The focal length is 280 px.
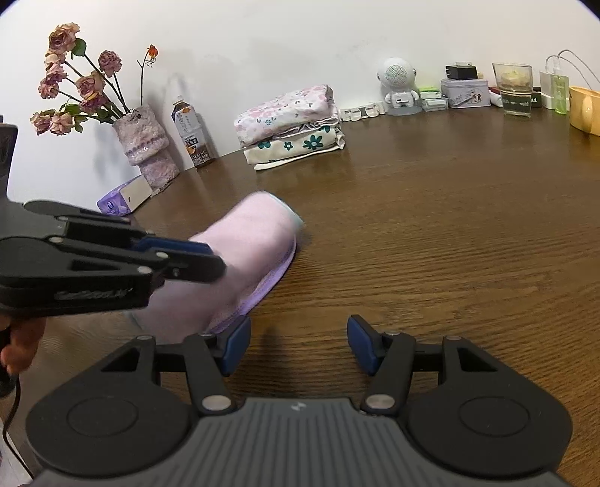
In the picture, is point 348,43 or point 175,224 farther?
point 348,43

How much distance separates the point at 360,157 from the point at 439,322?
0.306 m

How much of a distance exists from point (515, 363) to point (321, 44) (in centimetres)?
68.9

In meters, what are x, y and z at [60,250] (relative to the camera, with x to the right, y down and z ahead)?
(-0.105, -0.001, 0.090)

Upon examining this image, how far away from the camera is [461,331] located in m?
0.142

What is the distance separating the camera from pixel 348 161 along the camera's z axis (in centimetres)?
39.4

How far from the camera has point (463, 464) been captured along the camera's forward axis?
32mm

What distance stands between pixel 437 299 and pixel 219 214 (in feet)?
1.045

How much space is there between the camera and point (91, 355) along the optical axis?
0.760 ft

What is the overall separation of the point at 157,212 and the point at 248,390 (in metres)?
0.482

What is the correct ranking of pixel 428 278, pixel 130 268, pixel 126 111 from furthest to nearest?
pixel 126 111 > pixel 428 278 > pixel 130 268

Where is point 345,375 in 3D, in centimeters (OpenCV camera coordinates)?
(2.6, 7.0, 14.8)

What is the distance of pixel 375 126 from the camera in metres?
0.506

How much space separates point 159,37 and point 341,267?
0.805 metres

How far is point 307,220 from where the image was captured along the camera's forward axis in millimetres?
296

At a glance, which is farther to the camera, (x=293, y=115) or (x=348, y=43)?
(x=348, y=43)

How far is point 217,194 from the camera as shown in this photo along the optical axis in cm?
46.8

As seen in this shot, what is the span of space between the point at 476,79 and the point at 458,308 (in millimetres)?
582

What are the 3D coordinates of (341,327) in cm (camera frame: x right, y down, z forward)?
(2.7, 4.8, 17.6)

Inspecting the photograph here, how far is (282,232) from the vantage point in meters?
0.216

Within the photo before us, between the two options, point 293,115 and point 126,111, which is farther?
point 126,111

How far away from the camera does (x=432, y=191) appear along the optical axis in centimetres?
26.3

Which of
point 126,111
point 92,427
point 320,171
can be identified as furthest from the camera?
point 126,111
